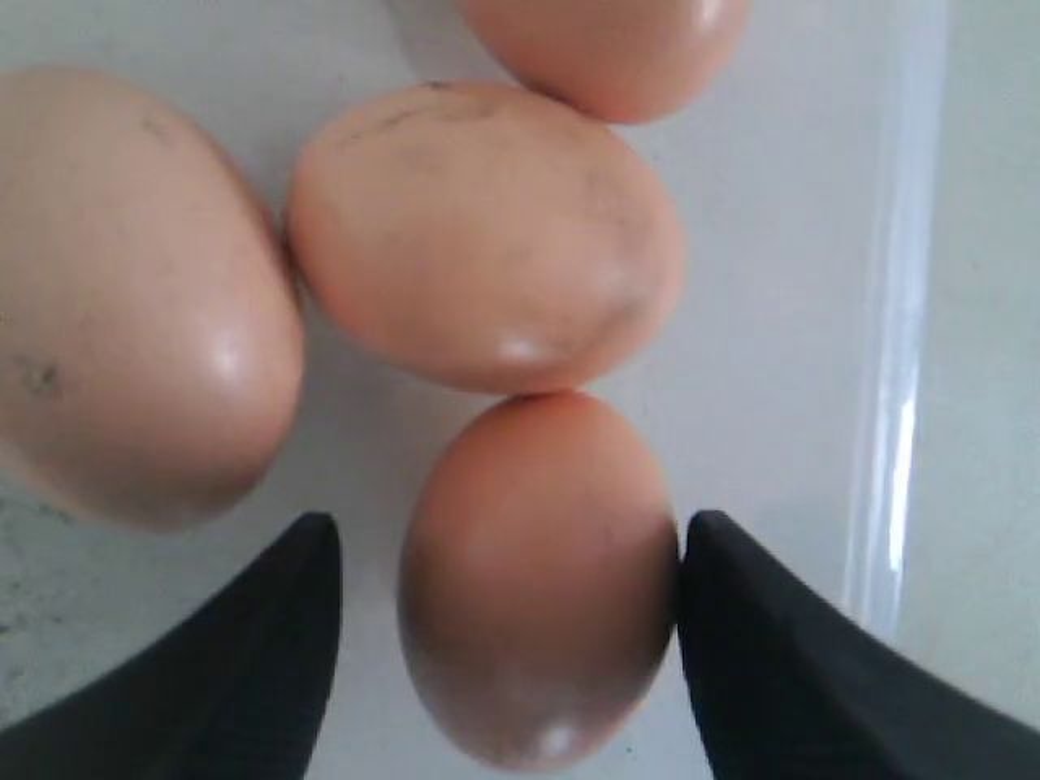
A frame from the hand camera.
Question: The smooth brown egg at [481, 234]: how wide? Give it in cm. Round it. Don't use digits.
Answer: five centimetres

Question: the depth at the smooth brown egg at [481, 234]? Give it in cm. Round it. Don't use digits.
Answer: nine centimetres

